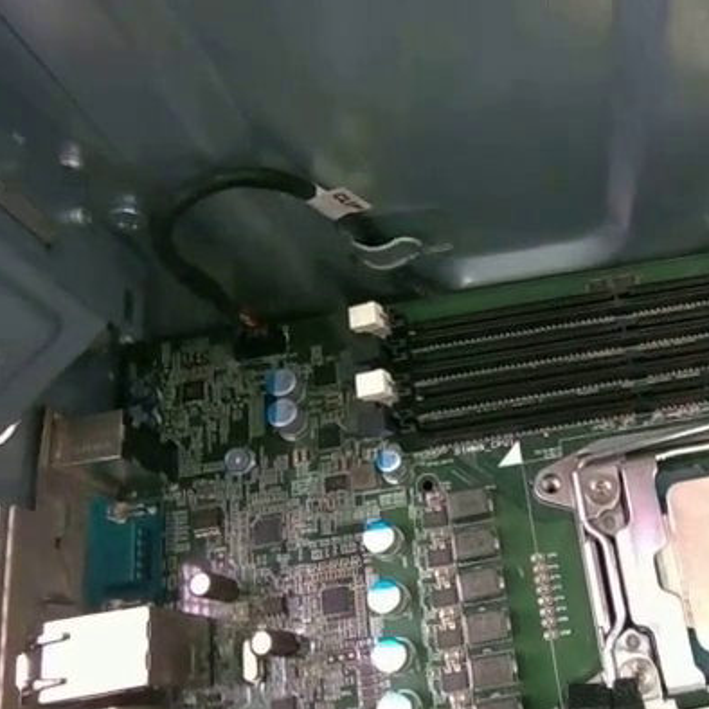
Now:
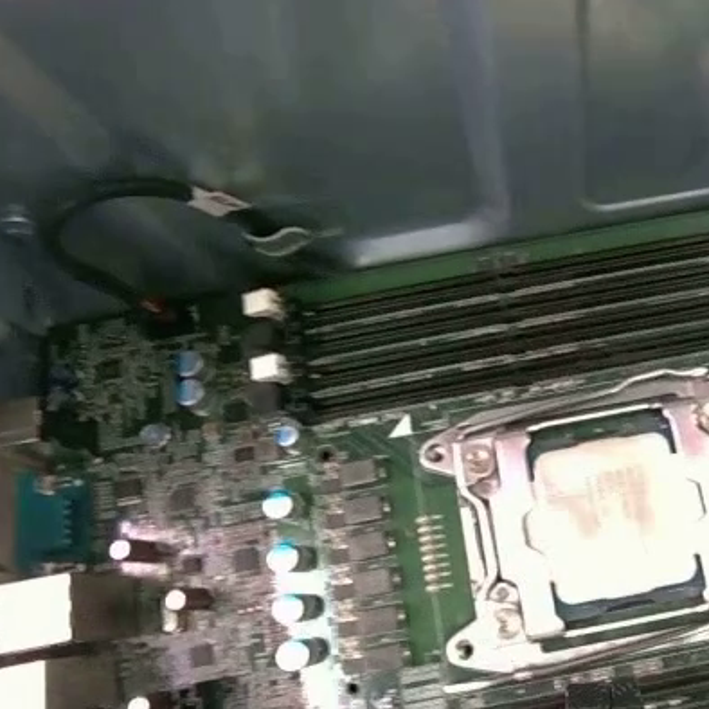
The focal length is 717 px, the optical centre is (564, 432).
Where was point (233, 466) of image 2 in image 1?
[324, 496]
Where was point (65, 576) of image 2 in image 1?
[143, 611]
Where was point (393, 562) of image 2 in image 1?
[504, 605]
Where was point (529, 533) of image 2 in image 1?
[662, 573]
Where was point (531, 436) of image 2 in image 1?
[659, 465]
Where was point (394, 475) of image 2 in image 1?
[503, 508]
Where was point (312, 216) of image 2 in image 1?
[423, 228]
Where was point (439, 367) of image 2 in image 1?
[553, 392]
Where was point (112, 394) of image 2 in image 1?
[193, 417]
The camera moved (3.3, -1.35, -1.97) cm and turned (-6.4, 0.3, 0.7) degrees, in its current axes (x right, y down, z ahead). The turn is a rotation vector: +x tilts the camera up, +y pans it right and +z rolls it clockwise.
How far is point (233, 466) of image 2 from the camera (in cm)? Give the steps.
In image 1: (324, 496)
Lens distortion: small
Corrected for the turn = (324, 496) rotated by (6.4, -0.3, -0.7) degrees = (321, 419)
Disparity in x = 321 - 233 = 88 px
Pixels from centre = 321 - 564 = -243 px
Depth = (focal length × move right - pixels from centre × move ahead) / disparity = (717 × 3.3 - (-243) × (-1.97)) / 88 = (2366.1 - 478.71) / 88 = 1887.39 / 88 = 21.4 cm
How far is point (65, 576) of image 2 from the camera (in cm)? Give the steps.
In image 1: (143, 611)
Lens distortion: too large to triangulate
Depth ≈ 17.4 cm
